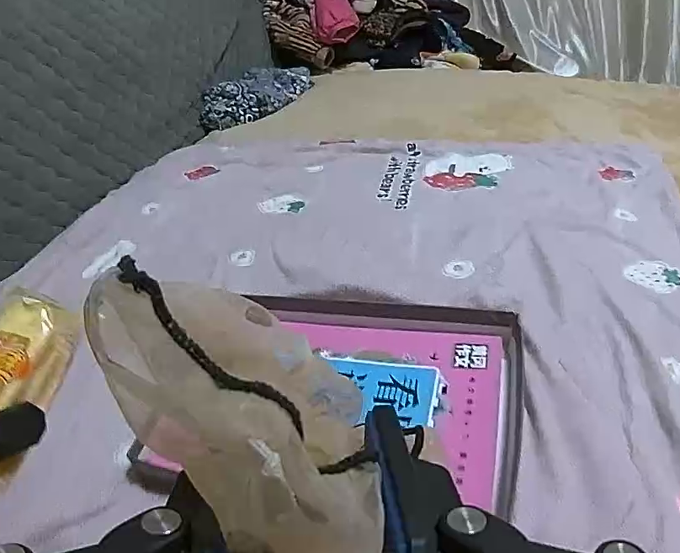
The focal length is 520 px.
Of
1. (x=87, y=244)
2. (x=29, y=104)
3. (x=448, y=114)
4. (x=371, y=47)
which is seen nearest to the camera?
(x=87, y=244)

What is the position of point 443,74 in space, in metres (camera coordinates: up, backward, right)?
(0.621, -1.487, 0.324)

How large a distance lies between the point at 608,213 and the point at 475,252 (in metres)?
0.227

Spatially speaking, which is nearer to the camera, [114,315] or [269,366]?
[114,315]

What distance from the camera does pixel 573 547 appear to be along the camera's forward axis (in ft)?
0.968

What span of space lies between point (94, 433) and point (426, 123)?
0.923 m

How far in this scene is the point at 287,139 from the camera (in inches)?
43.19

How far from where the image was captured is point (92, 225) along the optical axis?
31.05 inches

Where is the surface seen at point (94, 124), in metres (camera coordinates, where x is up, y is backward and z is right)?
(0.326, -0.972, -0.514)

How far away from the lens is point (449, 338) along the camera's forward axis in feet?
1.631

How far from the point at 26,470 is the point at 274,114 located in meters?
1.114

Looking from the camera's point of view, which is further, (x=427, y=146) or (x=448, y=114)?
(x=448, y=114)

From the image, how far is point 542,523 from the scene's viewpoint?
31.7 cm

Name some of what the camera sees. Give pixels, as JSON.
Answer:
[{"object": "beige drawstring pouch", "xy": [236, 417]}]

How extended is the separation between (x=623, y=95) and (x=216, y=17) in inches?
47.21

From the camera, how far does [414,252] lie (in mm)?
622

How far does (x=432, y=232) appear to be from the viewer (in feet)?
2.153

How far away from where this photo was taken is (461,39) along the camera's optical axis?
201.9cm
